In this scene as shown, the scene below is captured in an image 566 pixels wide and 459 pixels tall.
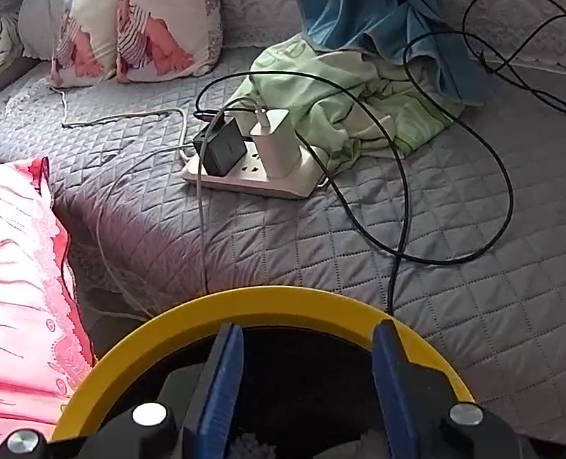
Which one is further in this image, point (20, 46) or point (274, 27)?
point (20, 46)

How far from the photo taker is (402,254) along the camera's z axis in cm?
39.6

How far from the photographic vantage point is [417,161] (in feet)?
1.643

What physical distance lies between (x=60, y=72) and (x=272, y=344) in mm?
1368

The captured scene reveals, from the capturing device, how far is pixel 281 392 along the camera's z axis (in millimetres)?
323

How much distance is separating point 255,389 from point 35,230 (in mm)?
422

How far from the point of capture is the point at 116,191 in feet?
2.136

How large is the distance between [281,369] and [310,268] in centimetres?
13.7

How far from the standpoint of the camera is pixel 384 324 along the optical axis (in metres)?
0.116

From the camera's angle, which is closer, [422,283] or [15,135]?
[422,283]

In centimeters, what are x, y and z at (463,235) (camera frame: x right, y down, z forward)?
(17.5, 0.7, 39.5)

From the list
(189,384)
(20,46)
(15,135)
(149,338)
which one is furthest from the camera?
(20,46)

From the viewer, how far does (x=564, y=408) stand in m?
0.252

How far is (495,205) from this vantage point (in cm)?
41.1

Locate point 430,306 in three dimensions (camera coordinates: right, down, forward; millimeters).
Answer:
(125, 66, 351)

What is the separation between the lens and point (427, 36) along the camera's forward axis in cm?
52.1

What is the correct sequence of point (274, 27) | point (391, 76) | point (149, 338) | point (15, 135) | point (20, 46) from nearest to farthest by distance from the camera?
point (149, 338)
point (391, 76)
point (274, 27)
point (15, 135)
point (20, 46)

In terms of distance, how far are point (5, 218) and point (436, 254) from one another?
0.536 meters

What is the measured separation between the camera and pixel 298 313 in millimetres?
269

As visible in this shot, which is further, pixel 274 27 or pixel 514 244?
pixel 274 27

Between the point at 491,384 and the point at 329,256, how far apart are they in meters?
0.197

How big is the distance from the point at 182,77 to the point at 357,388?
0.882m

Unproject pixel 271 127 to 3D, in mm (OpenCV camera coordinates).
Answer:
(-13, -113, 471)
